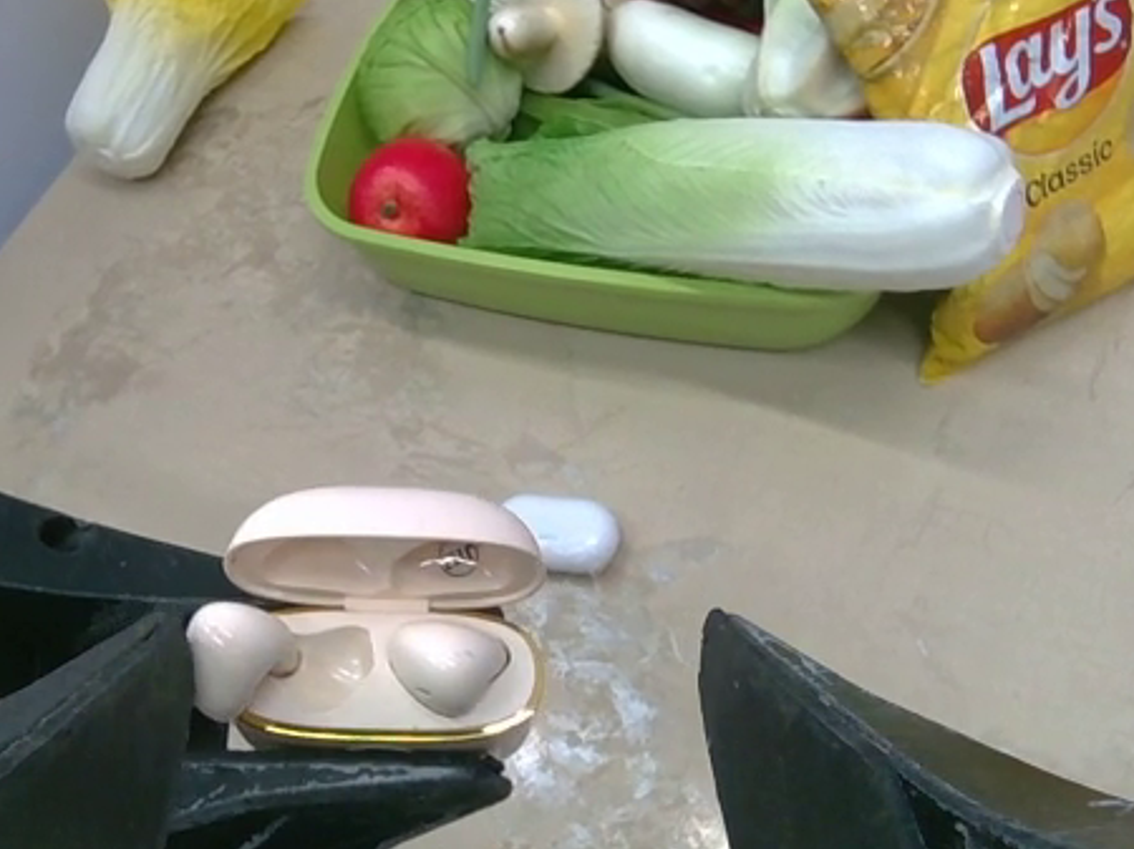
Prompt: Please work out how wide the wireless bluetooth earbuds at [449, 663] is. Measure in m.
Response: 0.017 meters

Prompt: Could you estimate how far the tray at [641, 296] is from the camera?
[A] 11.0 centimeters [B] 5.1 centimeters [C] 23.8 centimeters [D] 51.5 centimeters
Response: D

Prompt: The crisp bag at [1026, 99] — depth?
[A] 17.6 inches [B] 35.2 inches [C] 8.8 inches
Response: A

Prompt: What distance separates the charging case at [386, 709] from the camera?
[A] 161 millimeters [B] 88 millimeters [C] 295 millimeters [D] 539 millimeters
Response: A

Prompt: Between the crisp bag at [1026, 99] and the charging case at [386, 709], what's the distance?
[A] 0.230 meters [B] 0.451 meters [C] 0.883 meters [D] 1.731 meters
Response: B

